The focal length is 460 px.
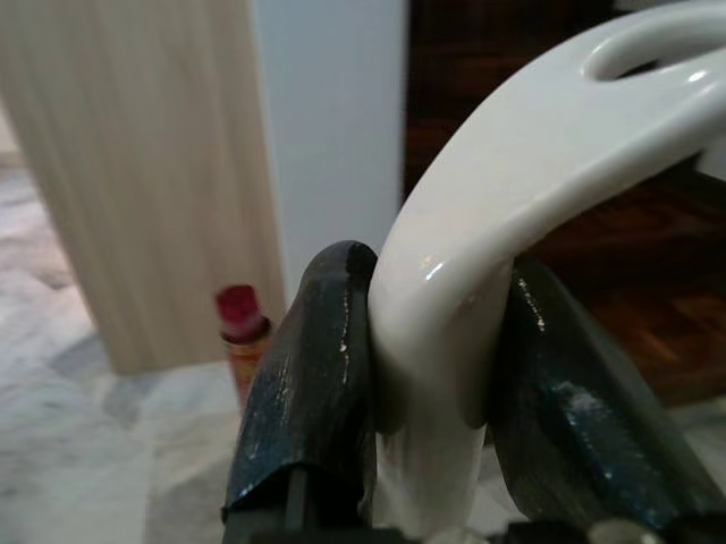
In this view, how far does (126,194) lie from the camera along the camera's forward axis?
924 millimetres

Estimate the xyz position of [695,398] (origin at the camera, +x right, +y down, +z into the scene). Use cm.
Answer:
(64.8, 26.2, 89.1)

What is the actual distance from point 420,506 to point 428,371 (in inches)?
1.45

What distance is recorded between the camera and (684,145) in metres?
0.07

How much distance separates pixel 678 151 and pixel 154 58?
3.070 feet

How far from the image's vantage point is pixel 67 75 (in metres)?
0.83

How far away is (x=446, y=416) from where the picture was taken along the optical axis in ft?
0.23

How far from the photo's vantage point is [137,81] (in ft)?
2.75

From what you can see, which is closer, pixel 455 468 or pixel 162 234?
pixel 455 468

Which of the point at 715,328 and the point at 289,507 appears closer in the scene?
the point at 289,507

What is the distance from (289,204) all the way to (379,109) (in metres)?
0.14

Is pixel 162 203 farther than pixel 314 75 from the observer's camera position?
Yes

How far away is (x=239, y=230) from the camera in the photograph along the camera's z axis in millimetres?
1011

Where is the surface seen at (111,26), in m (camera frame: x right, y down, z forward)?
(-0.438, -0.415, 0.808)

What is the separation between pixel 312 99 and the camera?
1.515 ft

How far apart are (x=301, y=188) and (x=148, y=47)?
535mm

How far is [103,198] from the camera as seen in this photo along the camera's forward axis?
3.024ft
